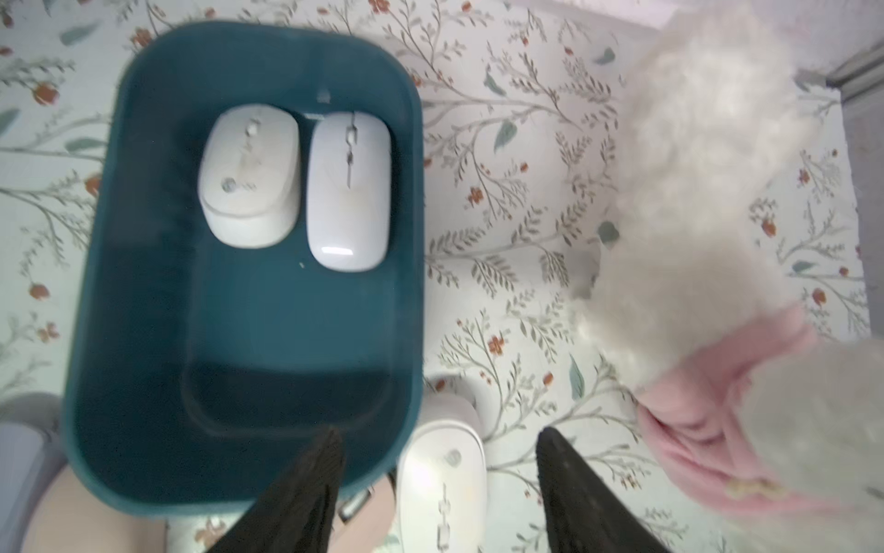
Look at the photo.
Operator: does the gripper need to shift right to line up with the white mouse at x=348, y=169
a) Yes
b) No
Robot: b
Operator: Based on the hand-eye camera, up or down to aim at the white mouse at x=348, y=169?
a) up
b) down
Robot: a
Operator: What is the forward (approach-axis) distance from the jaw tips to the white mouse at x=348, y=169?
a) 9.7 cm
b) 27.8 cm
c) 47.0 cm
d) 16.4 cm
Robot: d
Operator: How far ahead, along the approach direction, is the plush toy from the gripper fingers?
a) 1.8 cm
b) 2.9 cm
Robot: b
